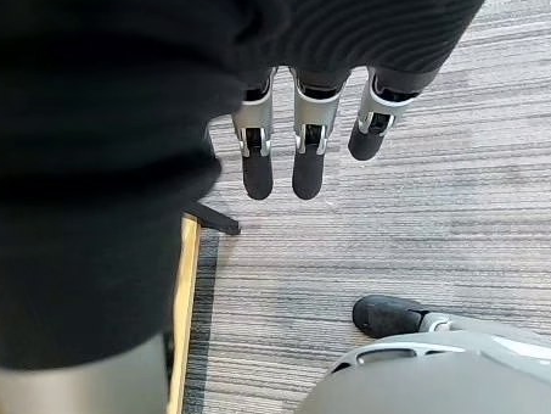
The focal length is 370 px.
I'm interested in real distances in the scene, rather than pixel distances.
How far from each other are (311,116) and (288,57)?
0.07 metres

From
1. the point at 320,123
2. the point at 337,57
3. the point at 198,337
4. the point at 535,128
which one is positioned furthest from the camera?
the point at 198,337

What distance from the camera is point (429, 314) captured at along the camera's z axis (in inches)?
19.07

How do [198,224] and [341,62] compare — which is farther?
[198,224]

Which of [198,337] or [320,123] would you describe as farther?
[198,337]

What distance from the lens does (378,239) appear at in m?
0.55

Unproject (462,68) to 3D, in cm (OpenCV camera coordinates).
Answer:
(29.0, -21.4, 55.3)

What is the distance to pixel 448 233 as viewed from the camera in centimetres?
51.6

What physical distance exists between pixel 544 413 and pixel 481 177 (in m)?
0.48

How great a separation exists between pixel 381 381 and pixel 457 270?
441mm

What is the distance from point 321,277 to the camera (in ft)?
1.86

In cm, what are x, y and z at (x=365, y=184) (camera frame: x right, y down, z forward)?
(14.2, -3.6, 57.2)

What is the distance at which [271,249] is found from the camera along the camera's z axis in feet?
1.99

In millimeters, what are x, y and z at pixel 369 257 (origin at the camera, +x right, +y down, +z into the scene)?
(141, 76, 548)

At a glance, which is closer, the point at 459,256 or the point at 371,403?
the point at 371,403

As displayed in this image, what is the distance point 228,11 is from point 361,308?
1.728 feet

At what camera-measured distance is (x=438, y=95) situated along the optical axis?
55.8cm

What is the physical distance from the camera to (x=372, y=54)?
0.07m

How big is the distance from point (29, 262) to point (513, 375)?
0.481 feet

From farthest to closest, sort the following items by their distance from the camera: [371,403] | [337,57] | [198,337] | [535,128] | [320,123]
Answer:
[198,337] → [535,128] → [320,123] → [371,403] → [337,57]

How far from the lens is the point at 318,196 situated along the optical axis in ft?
1.96

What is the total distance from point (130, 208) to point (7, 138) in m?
0.01

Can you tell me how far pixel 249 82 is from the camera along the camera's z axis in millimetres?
67
